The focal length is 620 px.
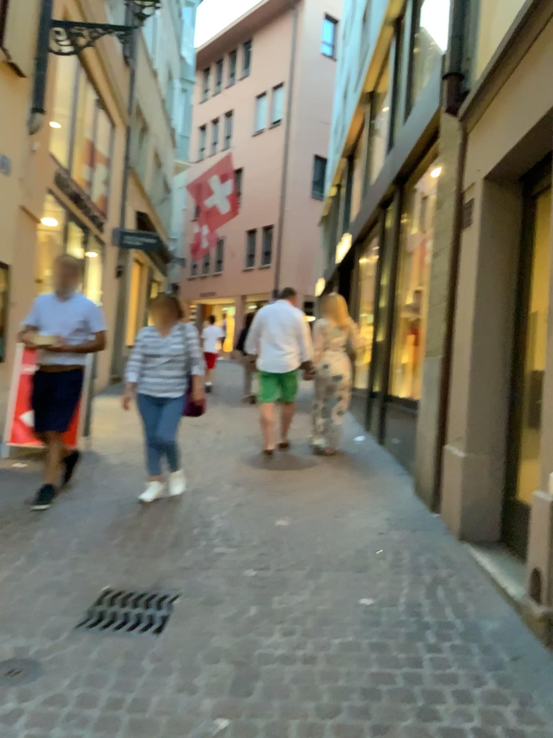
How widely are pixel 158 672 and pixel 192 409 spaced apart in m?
2.46

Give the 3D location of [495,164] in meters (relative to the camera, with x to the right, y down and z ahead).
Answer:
(1.26, -1.12, 3.52)

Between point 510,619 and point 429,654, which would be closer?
point 429,654

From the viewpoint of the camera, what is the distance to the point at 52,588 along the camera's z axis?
2.92 m

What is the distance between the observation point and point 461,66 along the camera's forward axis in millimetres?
4324

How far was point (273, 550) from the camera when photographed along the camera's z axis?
11.6ft

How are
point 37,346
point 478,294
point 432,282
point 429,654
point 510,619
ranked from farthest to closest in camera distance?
point 432,282, point 37,346, point 478,294, point 510,619, point 429,654

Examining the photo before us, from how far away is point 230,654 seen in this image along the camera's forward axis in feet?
7.86

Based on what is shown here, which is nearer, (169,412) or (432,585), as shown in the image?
(432,585)

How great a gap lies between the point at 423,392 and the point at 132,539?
2460 millimetres

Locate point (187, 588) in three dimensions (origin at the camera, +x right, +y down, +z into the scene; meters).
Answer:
(-0.43, 1.11, 3.02)

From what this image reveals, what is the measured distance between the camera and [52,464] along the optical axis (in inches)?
173

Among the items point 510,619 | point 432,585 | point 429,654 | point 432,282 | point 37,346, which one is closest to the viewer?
point 429,654

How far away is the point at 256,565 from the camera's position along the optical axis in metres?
3.32

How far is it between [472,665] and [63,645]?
62.3 inches

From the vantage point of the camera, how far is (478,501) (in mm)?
3930

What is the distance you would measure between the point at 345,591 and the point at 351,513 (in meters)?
1.26

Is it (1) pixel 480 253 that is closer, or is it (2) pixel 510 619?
(2) pixel 510 619

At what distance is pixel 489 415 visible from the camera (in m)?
3.92

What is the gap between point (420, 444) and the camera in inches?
190

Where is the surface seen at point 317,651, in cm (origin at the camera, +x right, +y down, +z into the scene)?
(16, 114, 243)

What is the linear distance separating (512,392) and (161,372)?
7.94 feet

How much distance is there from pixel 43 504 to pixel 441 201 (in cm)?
360
